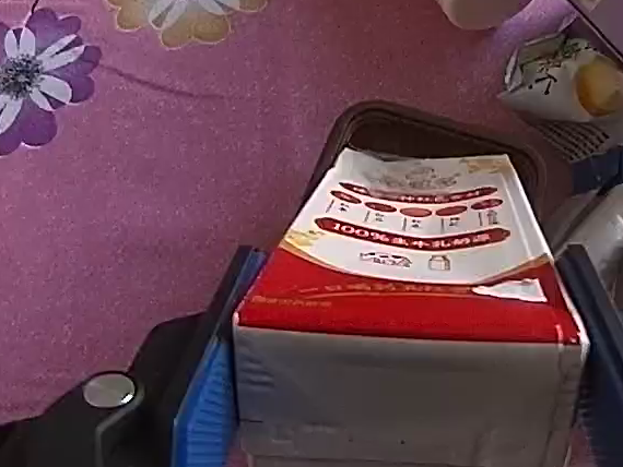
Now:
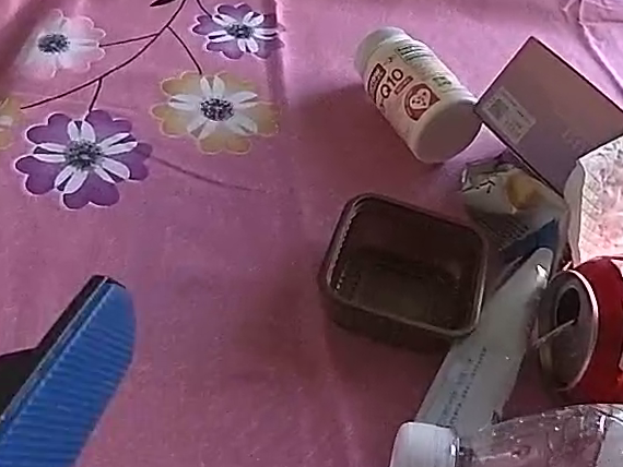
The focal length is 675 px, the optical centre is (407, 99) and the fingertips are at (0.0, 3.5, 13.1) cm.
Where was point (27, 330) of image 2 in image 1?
out of view
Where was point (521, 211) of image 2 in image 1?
[598, 117]
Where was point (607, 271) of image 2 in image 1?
out of view
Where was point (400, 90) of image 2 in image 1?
out of view
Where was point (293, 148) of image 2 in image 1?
[286, 27]
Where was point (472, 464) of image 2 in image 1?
out of view
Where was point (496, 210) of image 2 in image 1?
[561, 116]
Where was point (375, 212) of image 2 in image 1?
[377, 132]
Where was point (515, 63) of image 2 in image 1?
out of view
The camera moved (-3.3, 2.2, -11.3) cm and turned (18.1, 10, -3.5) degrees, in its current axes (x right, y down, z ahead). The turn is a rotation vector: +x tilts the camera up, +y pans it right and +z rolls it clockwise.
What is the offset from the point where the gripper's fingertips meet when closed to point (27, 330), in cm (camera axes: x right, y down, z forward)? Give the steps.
Same point in image 1: out of view, so can't triangulate
Depth by eye ~ 23.3 cm
Right of the camera ~ -15.6 cm
Down from the camera ~ 9.5 cm
Offset = (right, down, depth) - fingertips = (-15.6, 9.5, 23.3) - (0.0, 3.5, 13.1) = (-15.6, 6.0, 10.2) cm
Between the fingers? no
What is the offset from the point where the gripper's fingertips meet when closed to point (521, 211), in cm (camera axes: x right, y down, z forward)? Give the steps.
Same point in image 1: (598, 117)
Lens distortion: small
With the camera's turn undone = (598, 117) rotated by (-18.1, -10, 3.5) degrees = (474, 344)
Disparity in y = 344 - 211 = 133 px
Pixels from centre = 344 - 99 = 245 px
Depth = (focal length * move down - pixels from centre * move ahead) / disparity = (675 * 2.2 - 245 * (-11.3)) / 133 = (1485 - (-2768.5)) / 133 = 4253.5 / 133 = 32.0 cm
Right of the camera = (x - centre x) * depth / focal length = (521 - 407) * 32.0 / 675 = 5.4 cm
Down from the camera = (y - centre y) * depth / focal length = (211 - 99) * 32.0 / 675 = 5.3 cm
Offset = (right, down, depth) - fingertips = (5.4, 5.3, 32.0) - (0.0, 3.5, 13.1) = (5.4, 1.8, 18.9) cm
Between the fingers? no
